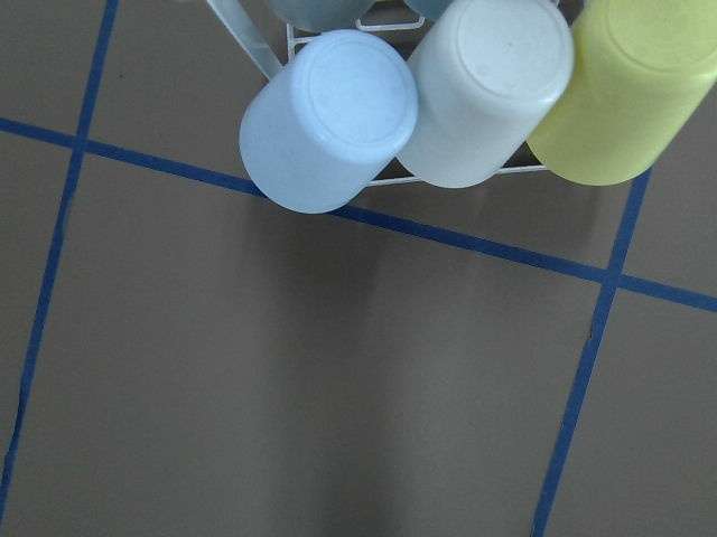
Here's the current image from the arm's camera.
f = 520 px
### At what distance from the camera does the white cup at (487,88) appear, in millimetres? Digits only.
203

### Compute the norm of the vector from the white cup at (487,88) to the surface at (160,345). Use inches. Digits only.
12.0

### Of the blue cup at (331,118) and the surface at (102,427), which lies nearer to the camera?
blue cup at (331,118)

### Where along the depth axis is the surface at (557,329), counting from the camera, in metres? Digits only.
0.360

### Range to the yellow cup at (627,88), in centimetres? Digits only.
20.4

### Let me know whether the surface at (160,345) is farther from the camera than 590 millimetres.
no

